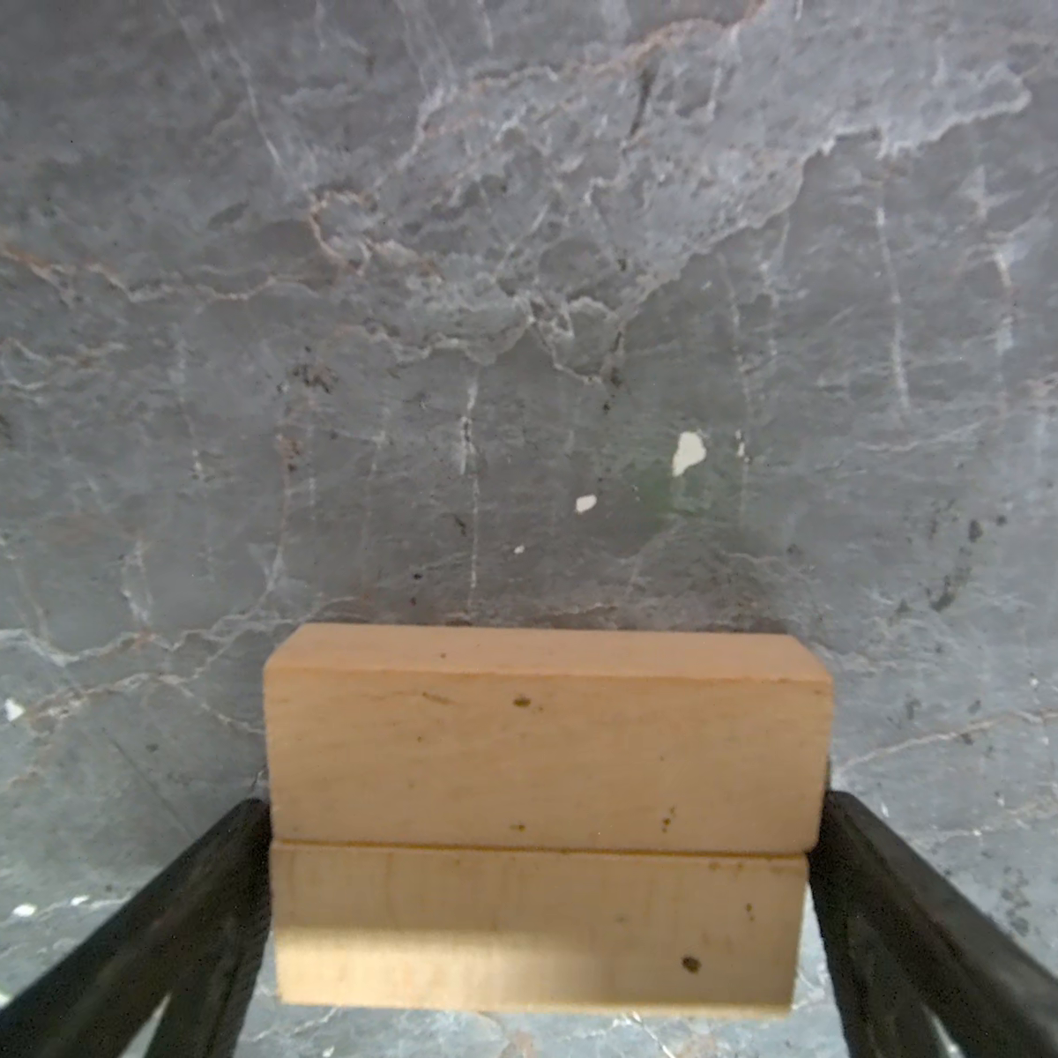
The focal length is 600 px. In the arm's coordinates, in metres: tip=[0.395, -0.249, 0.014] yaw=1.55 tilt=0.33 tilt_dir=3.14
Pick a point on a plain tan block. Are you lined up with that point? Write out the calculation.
Plain tan block: at (399, 927)
Where the gripper would land: (537, 845)
Gap right in the picture ≈ -0.019 m
Gap up in the picture ≈ -0.002 m
Picture right, in the arm's axes = (cos(yaw), sin(yaw)) = (cos(1.55), sin(1.55)) = (0.021, 1.000)
Picture up, in the arm's axes = (-sin(yaw), cos(yaw)) = (-1.000, 0.021)
Move = gap right * picture right + gap up * picture up = -0.019 * (0.021, 1.000) + (-0.002) * (-1.000, 0.021) = (0.002, -0.019) m
Goal = tip + move = (0.395, -0.249) + (0.002, -0.019) = (0.397, -0.268) m
Length of the move = sqrt(0.002^2 + (-0.019)^2) = 0.019 m
Lined up (within 0.02 m)? 0.019 < 0.02, so yes
